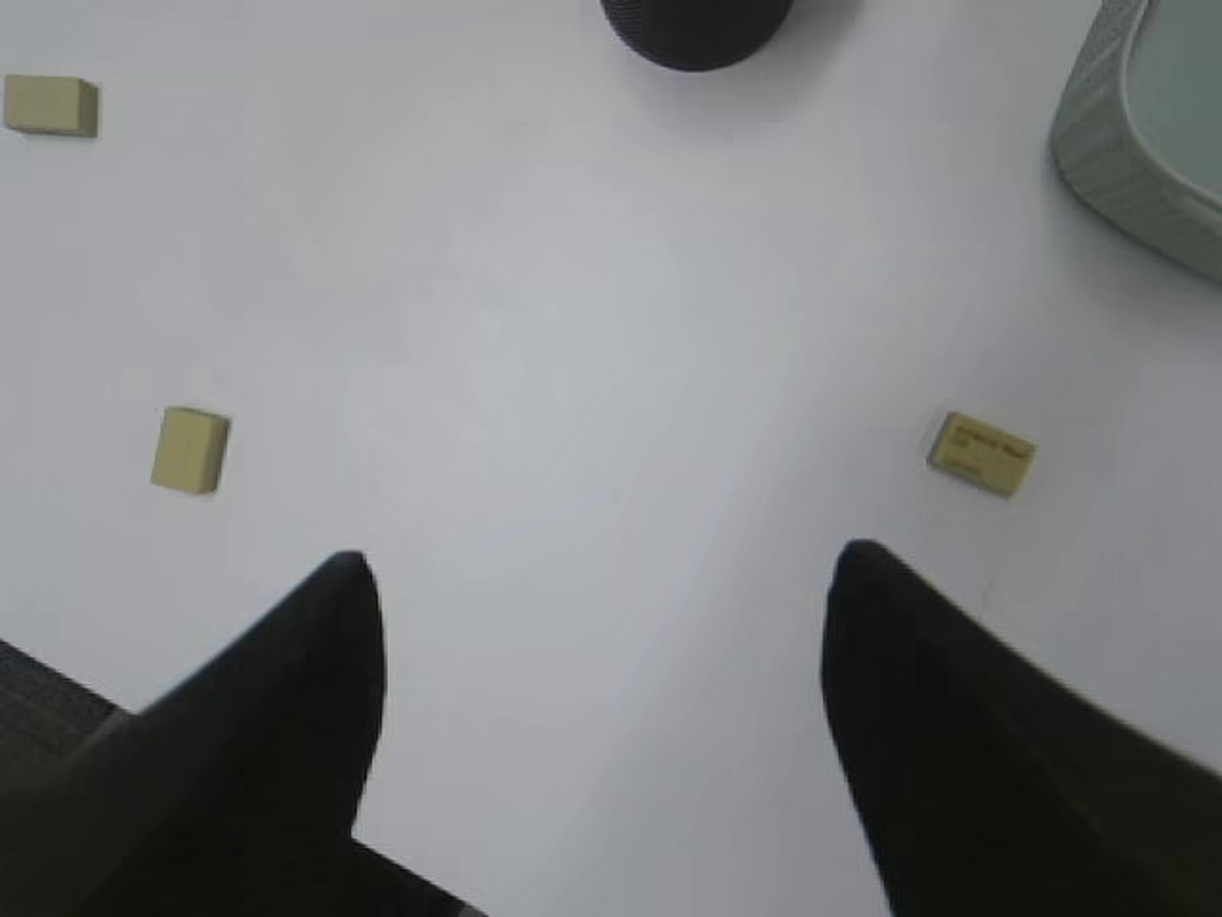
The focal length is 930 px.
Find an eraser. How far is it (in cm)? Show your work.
Location: (982, 453)
Edges: (936, 437), (1028, 474)
Size in pixels = sqrt((1028 - 936)^2 + (474 - 437)^2) = 99 px
Real size: about 3.5 cm
Depth = focal length * real size / size in pixels = 930 * 3.5 / 99 = 32.9 cm
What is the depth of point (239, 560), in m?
0.386
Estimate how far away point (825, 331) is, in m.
0.359
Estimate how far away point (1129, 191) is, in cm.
29.7
